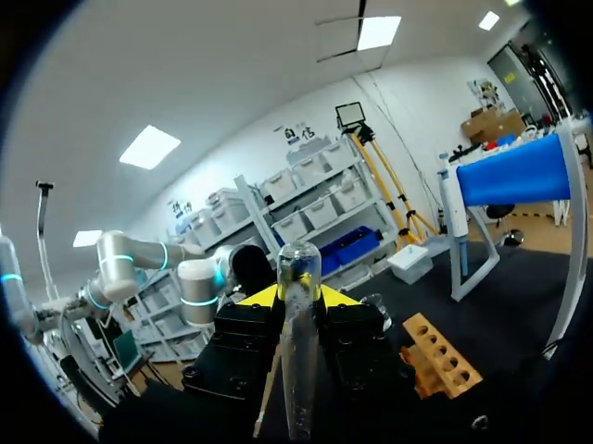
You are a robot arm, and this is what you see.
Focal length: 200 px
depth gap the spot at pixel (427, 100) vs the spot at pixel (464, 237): 1.94 meters.
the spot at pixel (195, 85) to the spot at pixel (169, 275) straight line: 2.68 meters.
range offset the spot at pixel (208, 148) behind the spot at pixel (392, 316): 2.07 meters.
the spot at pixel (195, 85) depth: 1.34 meters.
